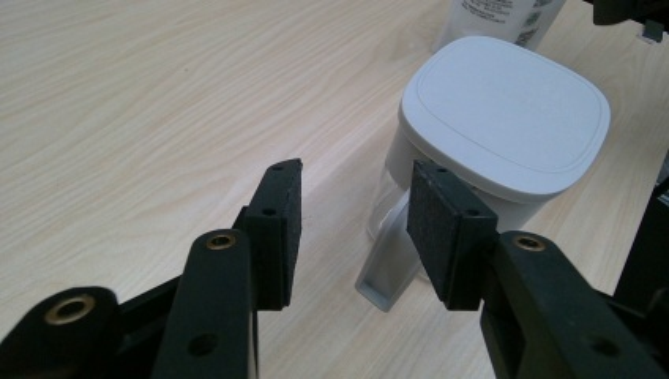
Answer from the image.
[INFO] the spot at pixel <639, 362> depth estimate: 4.6 centimetres
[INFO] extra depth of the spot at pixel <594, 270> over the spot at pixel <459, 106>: 9.3 centimetres
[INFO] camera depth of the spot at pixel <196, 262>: 7.0 centimetres
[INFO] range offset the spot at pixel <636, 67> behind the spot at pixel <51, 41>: 6.2 centimetres
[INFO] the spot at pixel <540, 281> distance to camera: 6.1 centimetres
